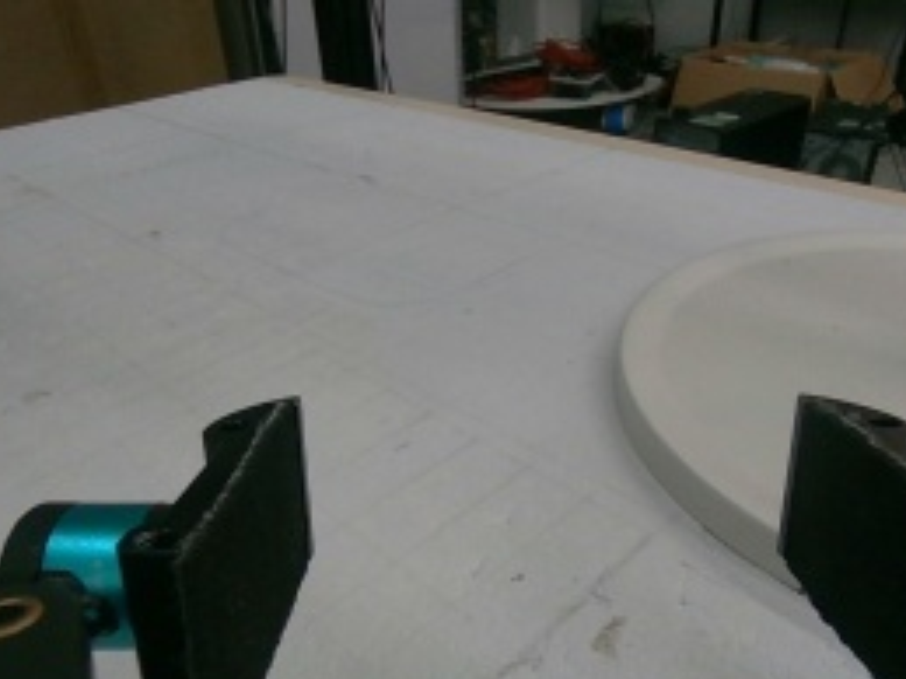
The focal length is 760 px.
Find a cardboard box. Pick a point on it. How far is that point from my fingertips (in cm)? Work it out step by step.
Where the fingertips would meet: at (527, 463), depth ≈ 11.2 cm
Cardboard box: at (732, 68), depth ≈ 235.7 cm
Forward = object depth − fingertip depth = 235.7 − 11.2 = 224.5 cm
Right of the fingertips ≈ 81.7 cm
Down from the fingertips ≈ -109.9 cm
Distance = √(forward² + right² + down²) = √(224.5² + 81.7² + (-109.9)²) = 263.0 cm
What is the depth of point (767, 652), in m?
0.152
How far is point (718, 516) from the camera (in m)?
0.177
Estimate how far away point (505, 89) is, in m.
2.784
